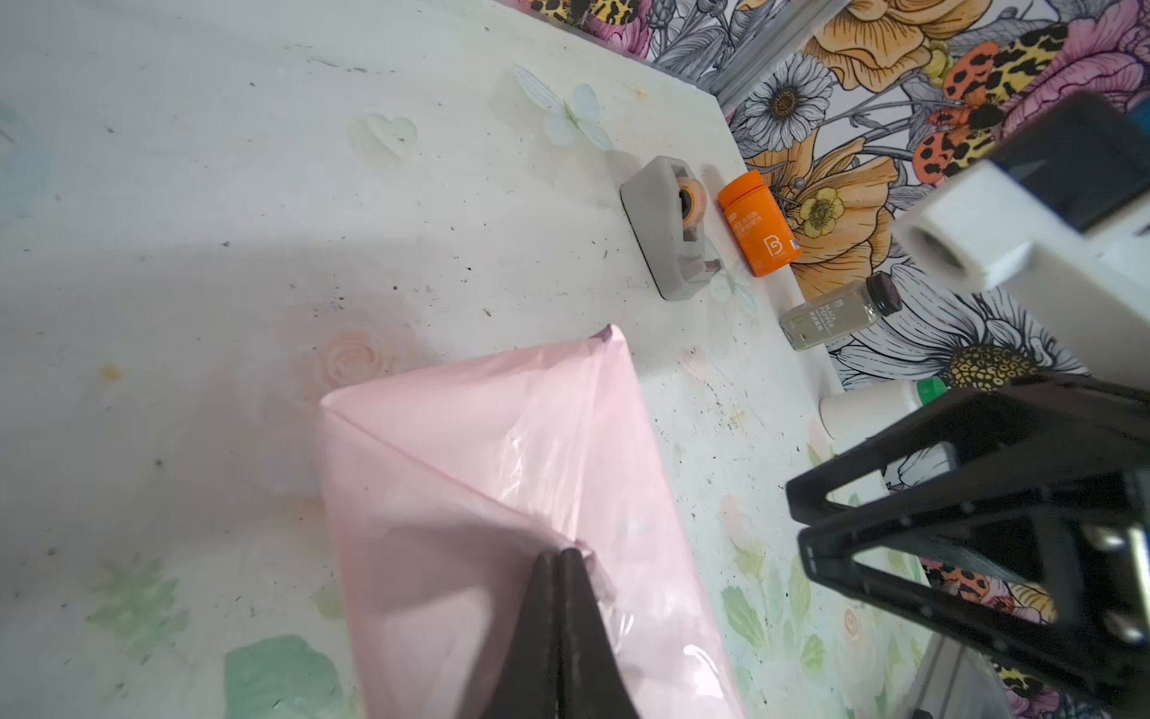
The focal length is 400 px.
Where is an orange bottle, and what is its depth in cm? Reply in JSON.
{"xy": [756, 220], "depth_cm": 46.3}
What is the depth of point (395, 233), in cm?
25.1
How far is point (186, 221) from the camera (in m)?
0.19
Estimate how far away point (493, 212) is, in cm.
30.1
